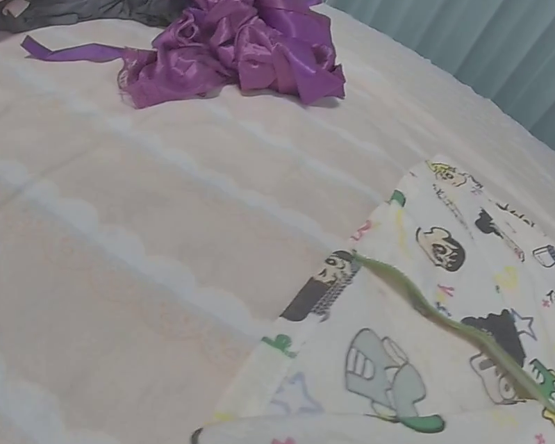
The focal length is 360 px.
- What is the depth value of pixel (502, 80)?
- 1221 millimeters
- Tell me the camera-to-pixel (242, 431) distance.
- 108 millimeters
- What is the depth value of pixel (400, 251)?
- 197 millimeters
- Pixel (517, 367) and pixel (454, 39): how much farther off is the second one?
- 1078 millimeters
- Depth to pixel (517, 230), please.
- 310 millimeters
